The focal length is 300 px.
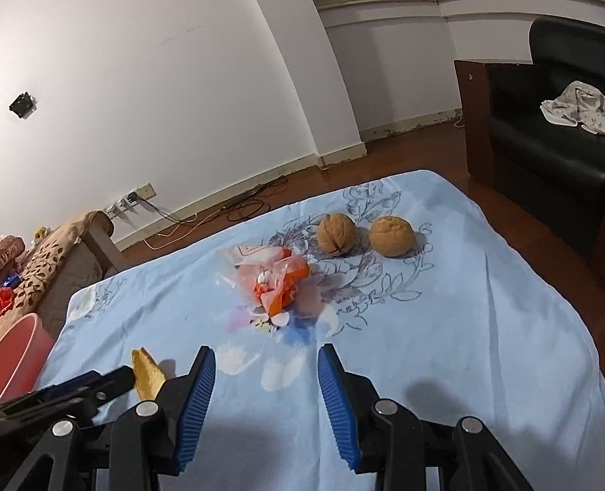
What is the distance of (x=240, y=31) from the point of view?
4.126 feet

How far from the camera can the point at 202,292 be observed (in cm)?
27.4

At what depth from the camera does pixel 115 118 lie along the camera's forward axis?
4.309 ft

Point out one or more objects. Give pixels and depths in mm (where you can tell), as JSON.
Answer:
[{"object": "bin", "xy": [12, 357]}, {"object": "bag", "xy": [273, 280], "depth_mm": 210}]

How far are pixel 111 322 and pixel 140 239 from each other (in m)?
1.656

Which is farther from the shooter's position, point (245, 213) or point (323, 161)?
point (323, 161)

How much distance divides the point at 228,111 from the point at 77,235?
107.3 centimetres

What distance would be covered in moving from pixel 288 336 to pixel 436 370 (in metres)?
0.106

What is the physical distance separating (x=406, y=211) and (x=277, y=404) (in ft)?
0.646

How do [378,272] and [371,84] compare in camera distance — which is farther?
[371,84]

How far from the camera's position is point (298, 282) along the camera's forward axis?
0.244 metres

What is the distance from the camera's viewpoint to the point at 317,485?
0.115 meters

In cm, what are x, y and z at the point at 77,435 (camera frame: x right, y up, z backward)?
(-6.0, -5.0, -5.0)

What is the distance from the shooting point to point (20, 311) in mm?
434

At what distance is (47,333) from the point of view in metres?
0.290

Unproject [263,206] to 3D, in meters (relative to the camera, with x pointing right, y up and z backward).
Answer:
(-0.202, 0.205, -1.533)

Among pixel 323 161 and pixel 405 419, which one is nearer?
pixel 405 419

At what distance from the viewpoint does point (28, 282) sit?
0.519m
